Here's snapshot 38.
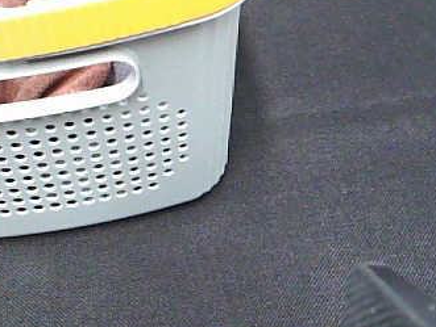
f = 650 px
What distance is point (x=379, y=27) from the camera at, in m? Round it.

Close to 0.55 meters.

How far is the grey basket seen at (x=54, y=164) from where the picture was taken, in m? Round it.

Close to 0.36 meters.

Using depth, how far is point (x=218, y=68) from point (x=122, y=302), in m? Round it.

Looks like 0.15 meters.

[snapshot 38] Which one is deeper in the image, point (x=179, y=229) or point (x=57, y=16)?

Point (x=179, y=229), by depth.

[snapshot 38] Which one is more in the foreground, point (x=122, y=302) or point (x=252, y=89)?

Point (x=122, y=302) is closer.

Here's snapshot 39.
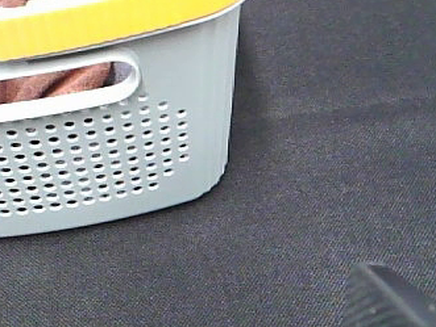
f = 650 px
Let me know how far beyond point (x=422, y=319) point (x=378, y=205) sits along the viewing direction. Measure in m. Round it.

Looks like 0.34 meters.

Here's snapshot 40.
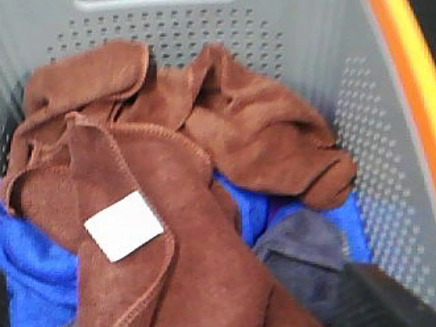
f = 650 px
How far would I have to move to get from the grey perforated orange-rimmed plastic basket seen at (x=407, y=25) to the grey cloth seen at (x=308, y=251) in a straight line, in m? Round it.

Estimated: 0.14 meters.

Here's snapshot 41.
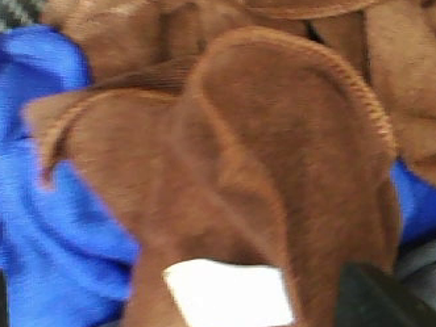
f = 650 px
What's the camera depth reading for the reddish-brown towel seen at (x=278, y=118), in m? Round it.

Depth: 0.22 meters.

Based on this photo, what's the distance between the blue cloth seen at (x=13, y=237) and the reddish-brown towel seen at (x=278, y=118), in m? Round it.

The distance is about 0.11 meters.

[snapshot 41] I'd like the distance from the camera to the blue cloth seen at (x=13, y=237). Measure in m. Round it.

Roughly 0.24 meters from the viewpoint.

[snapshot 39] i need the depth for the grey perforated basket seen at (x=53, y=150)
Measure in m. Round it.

It's 0.35 meters away.

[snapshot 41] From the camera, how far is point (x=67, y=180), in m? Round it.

0.23 meters or so.

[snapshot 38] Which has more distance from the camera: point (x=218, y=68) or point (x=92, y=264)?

Point (x=92, y=264) lies farther out.

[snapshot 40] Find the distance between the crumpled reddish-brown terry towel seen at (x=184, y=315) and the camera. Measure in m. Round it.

Looks like 0.33 meters.

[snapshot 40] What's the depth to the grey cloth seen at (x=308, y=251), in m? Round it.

It's 0.39 meters away.

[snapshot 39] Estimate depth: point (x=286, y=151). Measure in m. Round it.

That's 0.47 meters.

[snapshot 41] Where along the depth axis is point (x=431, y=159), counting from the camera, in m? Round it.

Roughly 0.26 meters from the viewpoint.

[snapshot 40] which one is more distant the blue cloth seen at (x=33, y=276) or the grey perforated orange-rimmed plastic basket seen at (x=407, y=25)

It's the blue cloth.

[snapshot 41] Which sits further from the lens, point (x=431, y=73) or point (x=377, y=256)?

That would be point (x=431, y=73).

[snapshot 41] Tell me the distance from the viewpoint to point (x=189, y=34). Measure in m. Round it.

I'd say 0.27 meters.

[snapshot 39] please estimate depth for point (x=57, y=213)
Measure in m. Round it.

0.40 meters, roughly.

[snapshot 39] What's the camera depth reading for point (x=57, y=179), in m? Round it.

It's about 0.38 meters away.

